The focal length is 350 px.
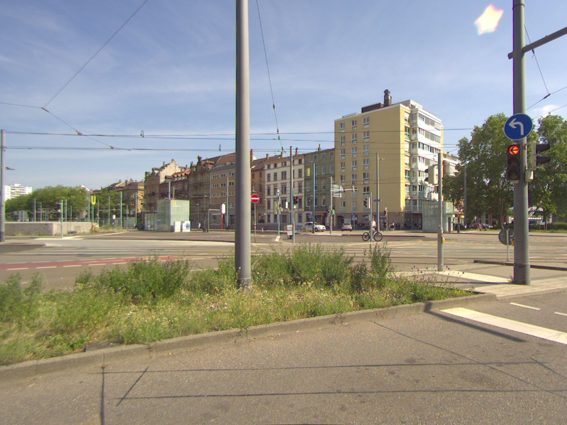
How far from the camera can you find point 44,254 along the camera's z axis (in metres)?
15.1

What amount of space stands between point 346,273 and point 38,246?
18950 mm

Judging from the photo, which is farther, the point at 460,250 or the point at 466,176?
the point at 466,176

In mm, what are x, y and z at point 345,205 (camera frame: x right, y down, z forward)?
(13109, -1436, 72867)

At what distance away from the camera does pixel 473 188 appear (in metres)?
59.2

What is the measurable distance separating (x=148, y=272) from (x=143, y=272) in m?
0.16

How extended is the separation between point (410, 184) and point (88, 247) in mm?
60072

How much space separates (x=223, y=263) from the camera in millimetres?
8031

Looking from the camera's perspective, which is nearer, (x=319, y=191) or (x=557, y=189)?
(x=557, y=189)

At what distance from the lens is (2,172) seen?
80.6 ft

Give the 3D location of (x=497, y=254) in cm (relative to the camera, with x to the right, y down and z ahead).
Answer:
(893, 168, 1392)

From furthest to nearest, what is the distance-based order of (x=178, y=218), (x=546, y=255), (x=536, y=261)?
1. (x=178, y=218)
2. (x=546, y=255)
3. (x=536, y=261)

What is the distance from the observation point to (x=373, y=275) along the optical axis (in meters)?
7.60

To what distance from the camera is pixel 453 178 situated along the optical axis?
201 feet

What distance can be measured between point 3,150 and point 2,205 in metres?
3.54

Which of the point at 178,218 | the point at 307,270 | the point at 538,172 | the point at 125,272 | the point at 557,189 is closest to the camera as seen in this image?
the point at 125,272

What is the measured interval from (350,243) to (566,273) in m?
12.6

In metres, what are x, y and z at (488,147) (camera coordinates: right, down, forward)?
(36.37, -11.14, 59.49)

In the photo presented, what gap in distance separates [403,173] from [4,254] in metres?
61.9

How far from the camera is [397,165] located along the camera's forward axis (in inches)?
2526

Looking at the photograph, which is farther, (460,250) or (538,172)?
(538,172)

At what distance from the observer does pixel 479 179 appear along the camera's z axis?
6102 cm

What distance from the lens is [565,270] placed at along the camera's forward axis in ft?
30.5
